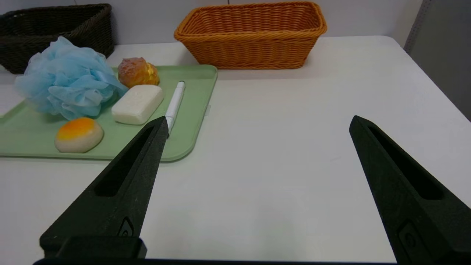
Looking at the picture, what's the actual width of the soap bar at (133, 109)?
0.09 metres.
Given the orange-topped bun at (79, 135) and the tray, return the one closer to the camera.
The orange-topped bun.
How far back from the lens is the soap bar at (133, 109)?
0.39 metres.
